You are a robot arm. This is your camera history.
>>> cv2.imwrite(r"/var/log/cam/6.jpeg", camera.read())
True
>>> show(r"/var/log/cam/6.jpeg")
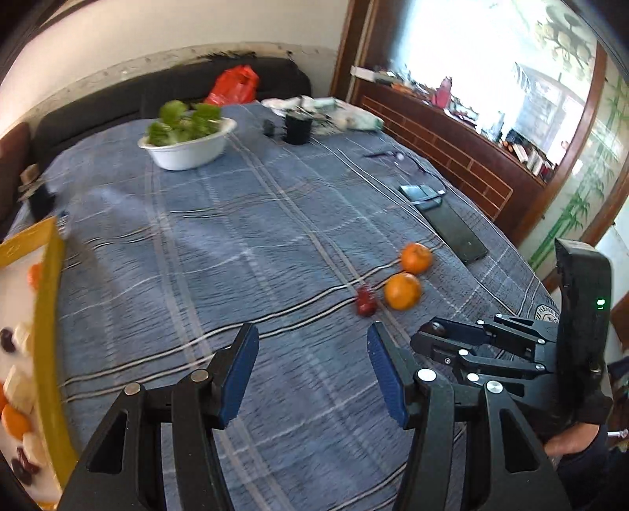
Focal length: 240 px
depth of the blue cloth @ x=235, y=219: 10 in
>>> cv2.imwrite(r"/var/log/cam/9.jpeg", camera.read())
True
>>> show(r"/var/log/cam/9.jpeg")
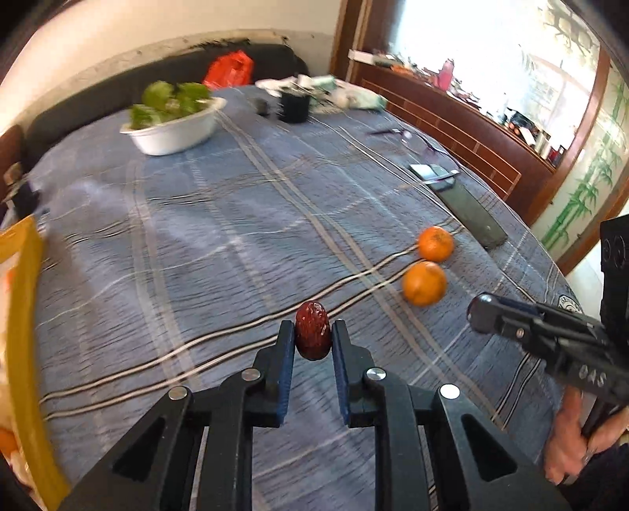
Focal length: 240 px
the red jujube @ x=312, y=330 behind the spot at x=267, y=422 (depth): 2 in
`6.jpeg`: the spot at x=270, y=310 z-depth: 8 in
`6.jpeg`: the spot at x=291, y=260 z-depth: 9 in
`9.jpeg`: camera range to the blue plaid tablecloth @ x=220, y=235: 7 in
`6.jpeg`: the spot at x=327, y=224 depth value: 11 in
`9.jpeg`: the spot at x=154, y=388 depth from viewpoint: 4 in
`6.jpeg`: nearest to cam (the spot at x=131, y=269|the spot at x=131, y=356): the spot at x=131, y=356
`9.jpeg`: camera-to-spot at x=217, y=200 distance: 8 in
